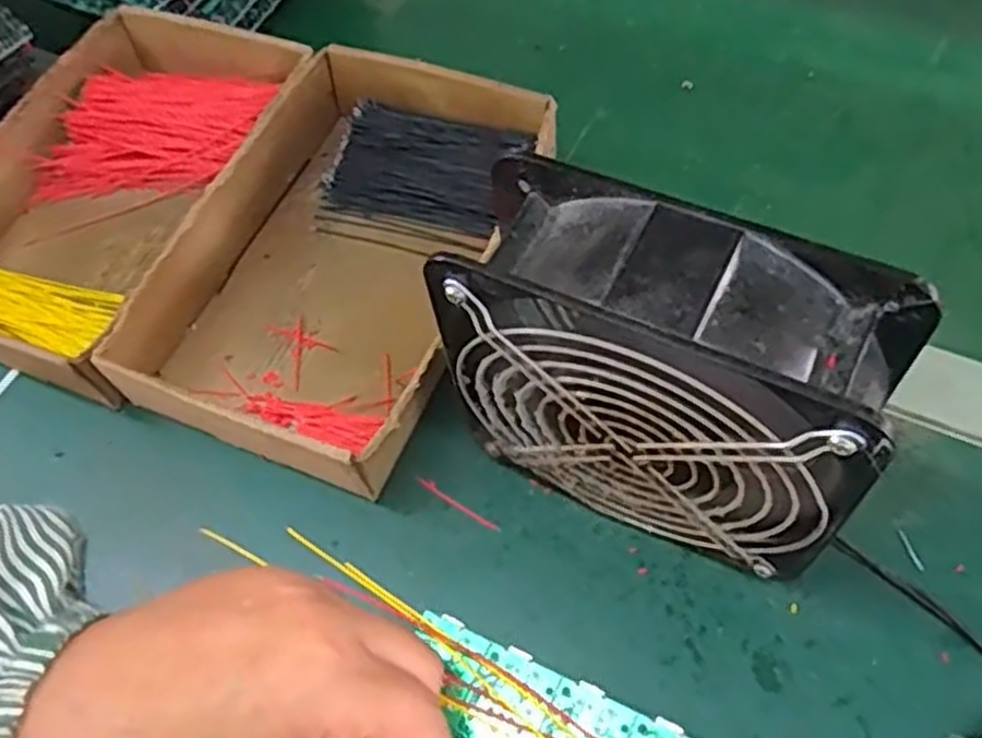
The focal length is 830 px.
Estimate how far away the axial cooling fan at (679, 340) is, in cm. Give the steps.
Endpoints: (422, 275), (891, 444)
Real span ≈ 18.7 cm
Apparent span = √((891 − 422)² + (444 − 275)²) = 499 px
Depth = focal length × real span / apparent span = 830 × 18.7 / 499 = 31.1 cm
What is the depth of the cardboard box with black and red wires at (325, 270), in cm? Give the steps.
Endpoints: (426, 62), (230, 442)
Real span ≈ 22.0 cm
Apparent span = √((426 − 230)² + (442 − 62)²) = 428 px
Depth = focal length × real span / apparent span = 830 × 22.0 / 428 = 42.7 cm
